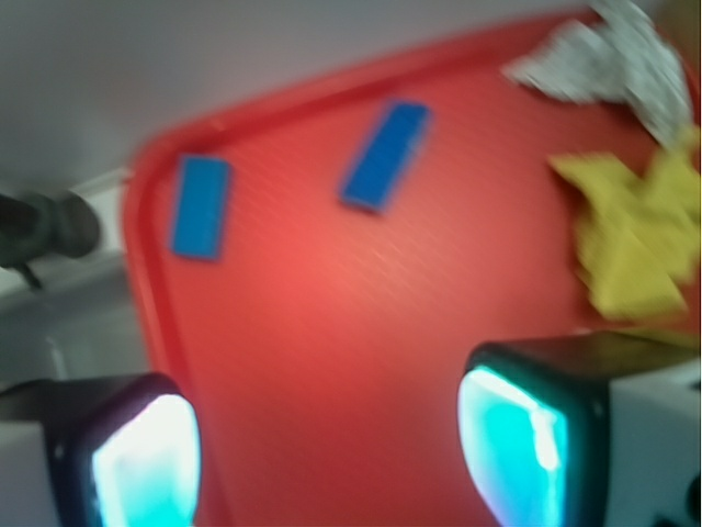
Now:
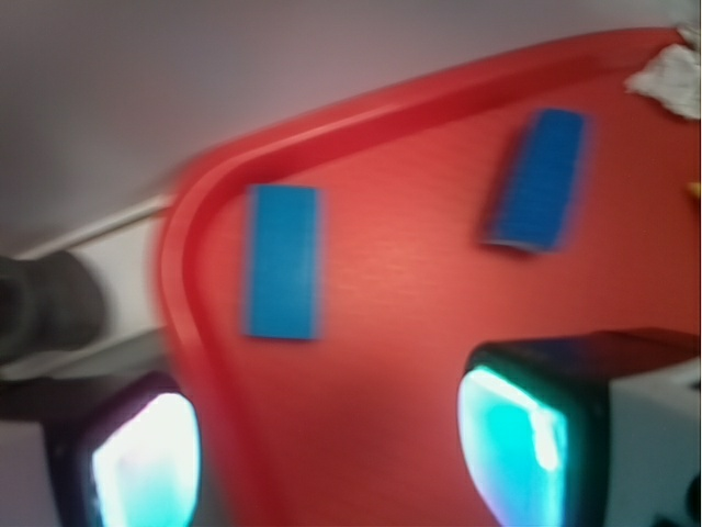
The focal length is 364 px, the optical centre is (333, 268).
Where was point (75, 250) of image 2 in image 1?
[80, 196]
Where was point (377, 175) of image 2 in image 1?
[270, 152]
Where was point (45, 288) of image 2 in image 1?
[56, 213]
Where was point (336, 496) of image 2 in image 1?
[221, 360]
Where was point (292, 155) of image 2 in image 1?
[210, 138]
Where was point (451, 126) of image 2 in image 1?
[328, 119]
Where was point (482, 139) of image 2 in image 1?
[350, 128]
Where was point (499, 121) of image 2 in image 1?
[366, 114]
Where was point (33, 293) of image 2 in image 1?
[49, 215]
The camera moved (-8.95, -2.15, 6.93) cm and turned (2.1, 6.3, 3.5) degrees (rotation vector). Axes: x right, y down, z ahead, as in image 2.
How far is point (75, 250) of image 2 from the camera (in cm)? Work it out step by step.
Same point in image 1: (80, 196)
Lens distortion: too large to triangulate
Depth: about 14.8 cm
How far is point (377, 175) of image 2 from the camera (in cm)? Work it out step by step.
Same point in image 1: (270, 152)
Lens distortion: small
Without the rotation = (270, 152) rotated by (-2.1, -6.3, -3.5) degrees = (222, 169)
Disparity in x = 222 - 377 = -155 px
Pixels from centre = 222 - 333 = -111 px
Depth = (focal length * move right - pixels from centre * move ahead) / disparity = (364 * (-8.95) - (-111) * 6.93) / (-155) = (-3257.8 - (-769.23)) / (-155) = -2488.57 / (-155) = 16.1 cm
